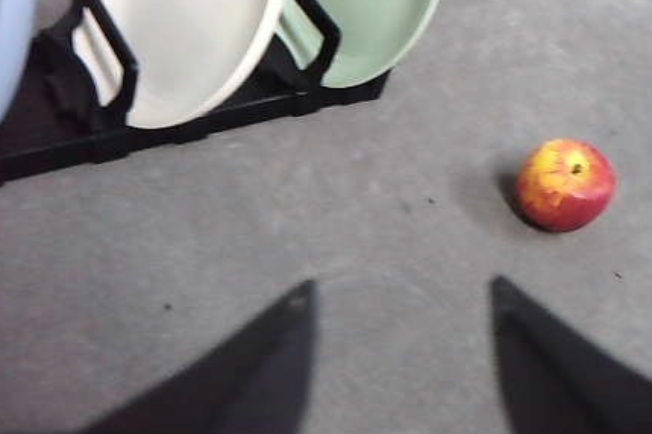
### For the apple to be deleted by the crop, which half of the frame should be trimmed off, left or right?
Right

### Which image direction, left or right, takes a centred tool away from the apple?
Left

